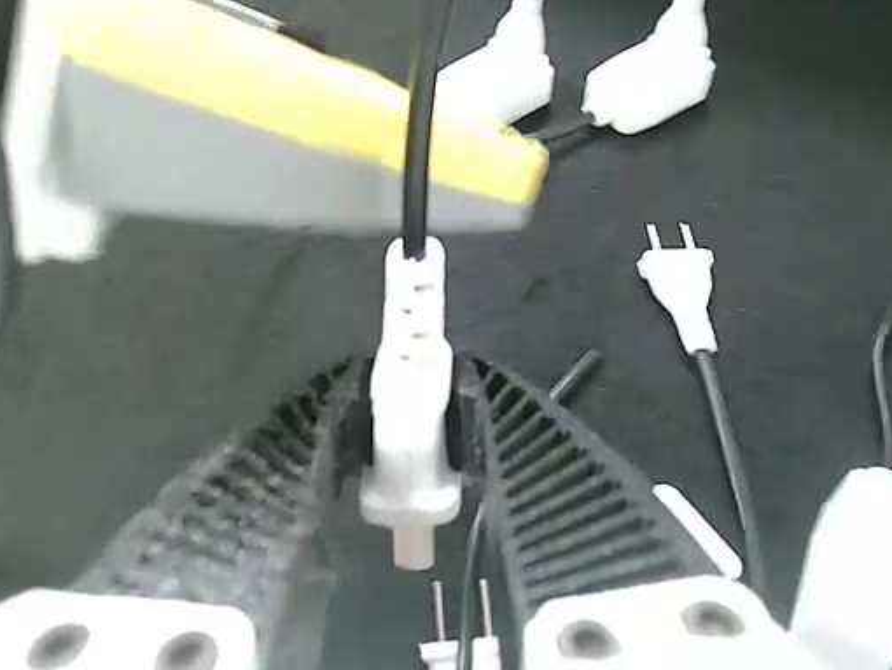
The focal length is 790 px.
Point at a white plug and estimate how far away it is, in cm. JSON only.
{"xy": [408, 487], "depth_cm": 11.9}
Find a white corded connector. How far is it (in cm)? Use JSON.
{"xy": [662, 76], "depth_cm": 32.1}
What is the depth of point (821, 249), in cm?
28.4
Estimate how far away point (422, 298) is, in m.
0.117
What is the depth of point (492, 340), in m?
0.264
